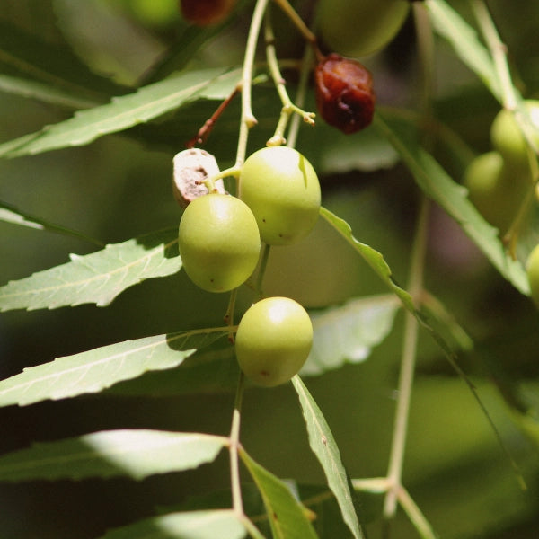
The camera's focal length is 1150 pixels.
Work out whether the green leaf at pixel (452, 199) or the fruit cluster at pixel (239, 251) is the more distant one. the green leaf
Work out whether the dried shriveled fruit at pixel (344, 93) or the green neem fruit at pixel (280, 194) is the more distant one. the dried shriveled fruit
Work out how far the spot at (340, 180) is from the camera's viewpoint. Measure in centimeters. 29.1cm
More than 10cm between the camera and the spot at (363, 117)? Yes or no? yes
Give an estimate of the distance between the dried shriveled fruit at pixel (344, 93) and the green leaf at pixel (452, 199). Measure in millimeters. 32mm
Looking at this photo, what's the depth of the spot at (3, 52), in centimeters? 23.0cm
